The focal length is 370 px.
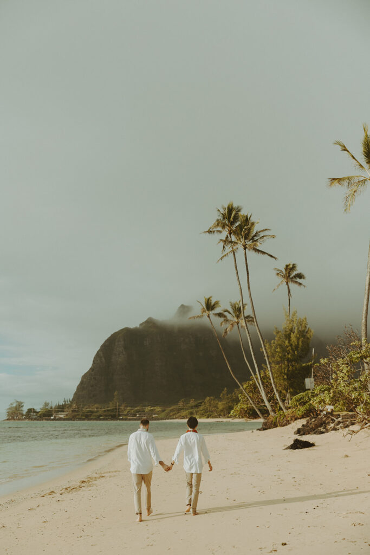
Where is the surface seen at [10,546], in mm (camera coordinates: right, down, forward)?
(-2784, 4271, 5820)

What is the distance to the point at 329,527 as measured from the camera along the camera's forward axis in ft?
16.4

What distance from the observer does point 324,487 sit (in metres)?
7.79

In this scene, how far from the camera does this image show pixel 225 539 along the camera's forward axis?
16.3 feet

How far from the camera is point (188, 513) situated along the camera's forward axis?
6.54 meters

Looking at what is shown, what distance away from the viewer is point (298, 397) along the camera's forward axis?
2464 centimetres

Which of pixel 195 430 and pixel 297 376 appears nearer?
pixel 195 430

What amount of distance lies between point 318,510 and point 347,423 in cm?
1056

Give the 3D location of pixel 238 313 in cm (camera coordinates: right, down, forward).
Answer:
(516, 347, 3522)

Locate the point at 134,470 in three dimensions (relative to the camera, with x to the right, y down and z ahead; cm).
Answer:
(-87, 332, 628)

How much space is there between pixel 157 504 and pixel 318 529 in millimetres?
3929

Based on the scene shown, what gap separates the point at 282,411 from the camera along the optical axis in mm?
25156

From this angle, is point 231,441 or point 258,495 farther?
point 231,441

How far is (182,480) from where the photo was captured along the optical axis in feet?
35.2

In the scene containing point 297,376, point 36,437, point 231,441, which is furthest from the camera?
point 36,437

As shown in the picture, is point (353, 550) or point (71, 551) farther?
point (71, 551)

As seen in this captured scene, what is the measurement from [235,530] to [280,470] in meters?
5.74

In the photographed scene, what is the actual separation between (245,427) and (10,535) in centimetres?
4346

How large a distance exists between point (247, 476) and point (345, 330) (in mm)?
9703

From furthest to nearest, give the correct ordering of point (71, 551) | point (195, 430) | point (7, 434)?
point (7, 434) → point (195, 430) → point (71, 551)

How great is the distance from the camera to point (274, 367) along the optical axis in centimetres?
3347

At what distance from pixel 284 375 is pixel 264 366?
7.98 ft

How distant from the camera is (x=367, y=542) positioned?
14.1 ft
